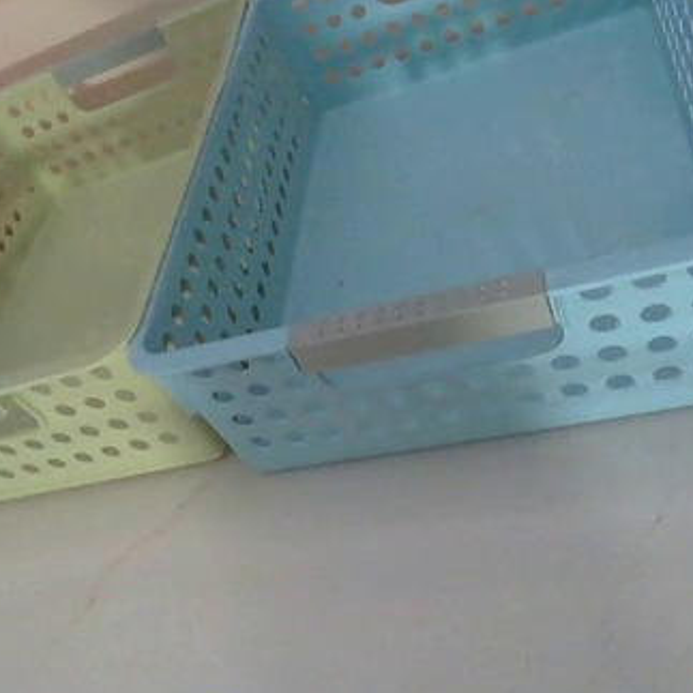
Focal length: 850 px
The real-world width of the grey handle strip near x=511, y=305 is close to 0.015 meters.
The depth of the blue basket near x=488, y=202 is 0.396 meters.
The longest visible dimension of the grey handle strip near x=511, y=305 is 0.077 meters.
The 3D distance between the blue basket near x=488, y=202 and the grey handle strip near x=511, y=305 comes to 0.173 meters.
